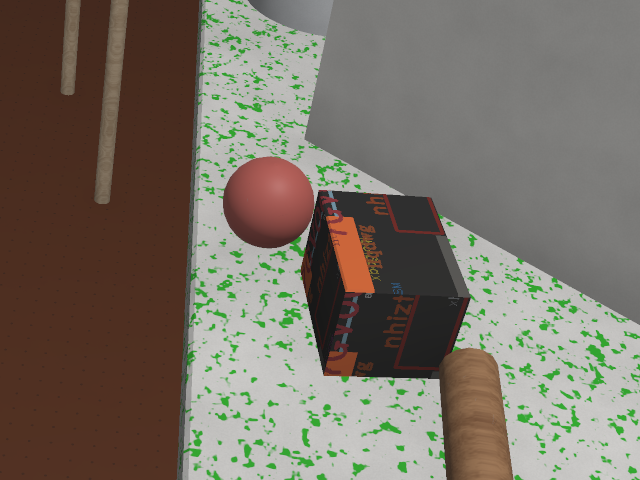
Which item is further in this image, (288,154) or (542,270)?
(288,154)

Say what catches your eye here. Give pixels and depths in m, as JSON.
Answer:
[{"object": "box", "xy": [381, 285], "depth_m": 0.447}]

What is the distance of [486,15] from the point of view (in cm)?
52.1

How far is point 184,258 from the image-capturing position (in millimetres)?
1944

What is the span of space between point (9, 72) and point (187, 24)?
1.611ft

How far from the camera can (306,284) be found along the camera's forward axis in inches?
19.99

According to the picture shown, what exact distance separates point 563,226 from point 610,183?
35 mm

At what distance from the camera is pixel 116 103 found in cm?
190.6

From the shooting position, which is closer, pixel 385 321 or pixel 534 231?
pixel 385 321

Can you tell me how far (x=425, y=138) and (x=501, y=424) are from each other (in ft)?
0.606

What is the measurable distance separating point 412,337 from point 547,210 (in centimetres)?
12.2

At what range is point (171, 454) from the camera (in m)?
1.586

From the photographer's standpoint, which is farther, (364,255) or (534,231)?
(534,231)

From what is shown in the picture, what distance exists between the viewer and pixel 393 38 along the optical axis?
55.6 centimetres

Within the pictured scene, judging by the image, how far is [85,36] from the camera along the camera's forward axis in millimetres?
2511

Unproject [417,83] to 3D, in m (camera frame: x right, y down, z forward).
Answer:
(0.049, -0.078, 0.559)

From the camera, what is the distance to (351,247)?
18.26 inches

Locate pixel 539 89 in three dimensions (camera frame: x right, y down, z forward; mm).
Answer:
(102, -70, 520)
